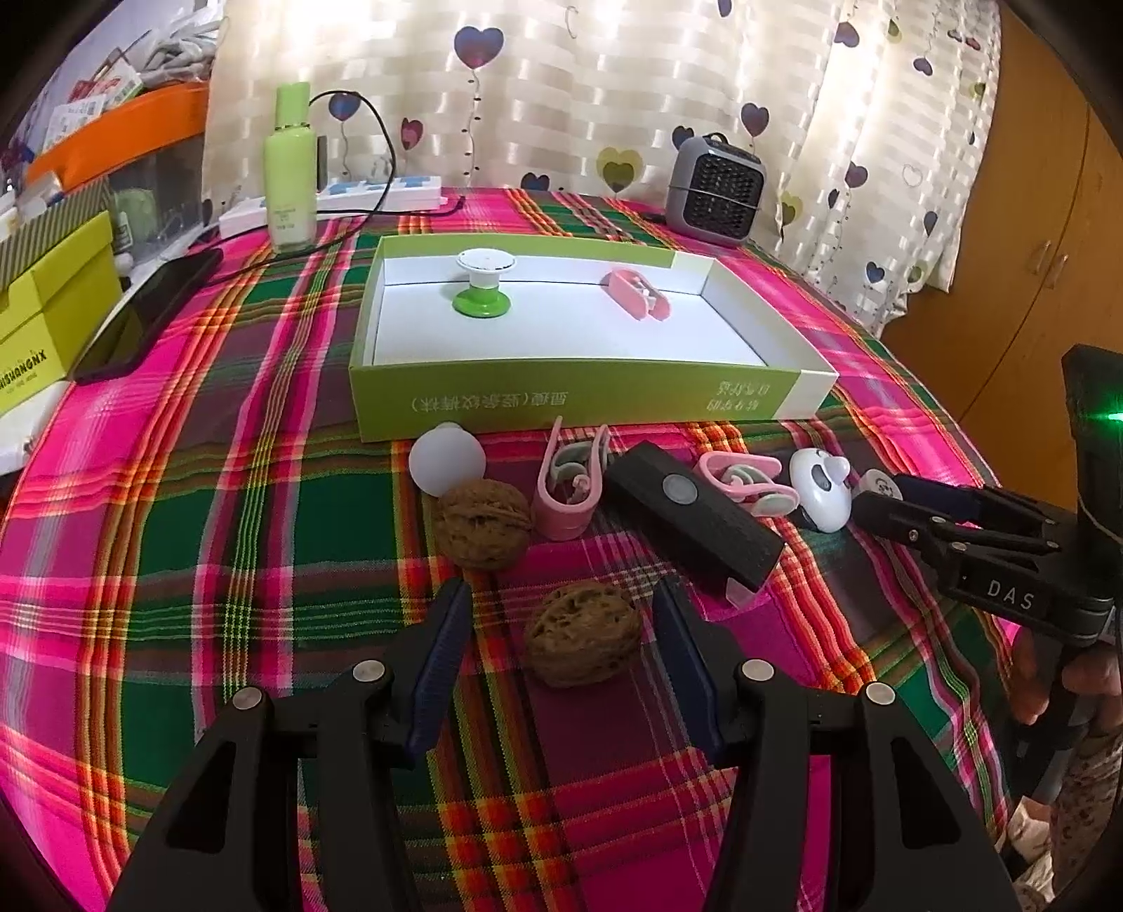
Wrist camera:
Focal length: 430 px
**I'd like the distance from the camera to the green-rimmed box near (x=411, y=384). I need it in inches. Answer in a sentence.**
The estimated depth of the green-rimmed box near (x=411, y=384) from the camera is 5.6 inches.

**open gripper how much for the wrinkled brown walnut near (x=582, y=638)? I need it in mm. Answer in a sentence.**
The breadth of the wrinkled brown walnut near (x=582, y=638) is about 29 millimeters.

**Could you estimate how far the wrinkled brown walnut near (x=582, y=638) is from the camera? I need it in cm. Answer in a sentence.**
From the lens, the wrinkled brown walnut near (x=582, y=638) is about 10.0 centimeters away.

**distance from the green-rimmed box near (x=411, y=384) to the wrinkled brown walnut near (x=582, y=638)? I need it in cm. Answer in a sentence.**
A straight line from the green-rimmed box near (x=411, y=384) to the wrinkled brown walnut near (x=582, y=638) would be 10.0 centimeters long.

